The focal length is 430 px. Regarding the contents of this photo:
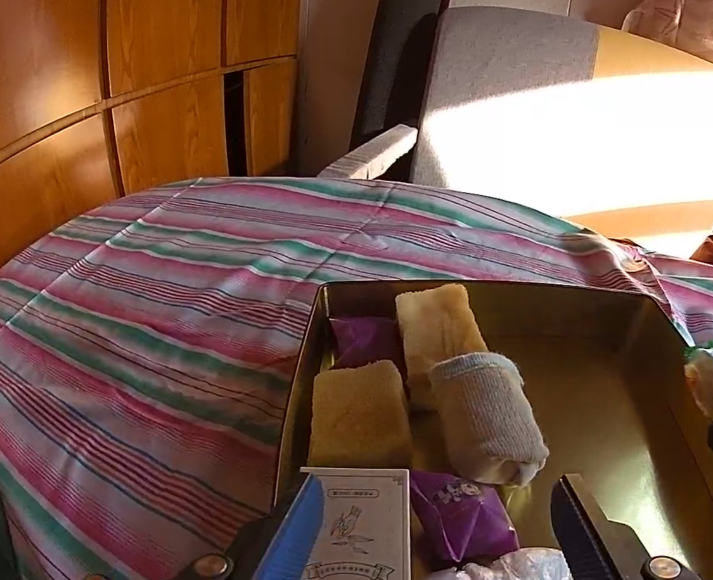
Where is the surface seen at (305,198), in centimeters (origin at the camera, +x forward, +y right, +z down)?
(57.1, -7.0, -12.4)

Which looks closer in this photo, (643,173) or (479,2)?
(643,173)

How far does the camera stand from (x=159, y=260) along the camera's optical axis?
1.563ft

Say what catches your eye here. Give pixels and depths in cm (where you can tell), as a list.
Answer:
- white box (354, 570): 14.3 cm
- gold tin (685, 380)

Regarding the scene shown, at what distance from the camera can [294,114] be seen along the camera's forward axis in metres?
1.366

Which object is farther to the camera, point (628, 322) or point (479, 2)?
point (479, 2)

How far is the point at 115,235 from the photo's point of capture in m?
0.543

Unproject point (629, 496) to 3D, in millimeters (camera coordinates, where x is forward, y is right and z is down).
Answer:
(209, 170, 127)

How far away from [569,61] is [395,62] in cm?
43.5

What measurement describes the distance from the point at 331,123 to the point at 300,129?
0.122 m

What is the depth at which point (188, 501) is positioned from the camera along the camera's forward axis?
224mm

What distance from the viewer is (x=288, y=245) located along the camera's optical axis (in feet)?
1.563

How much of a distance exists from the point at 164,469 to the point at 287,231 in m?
0.319

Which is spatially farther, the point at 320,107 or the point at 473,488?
the point at 320,107

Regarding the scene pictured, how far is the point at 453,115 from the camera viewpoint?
967 mm

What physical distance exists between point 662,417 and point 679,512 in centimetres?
8.5

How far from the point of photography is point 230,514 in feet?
0.722

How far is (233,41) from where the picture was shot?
0.982 metres
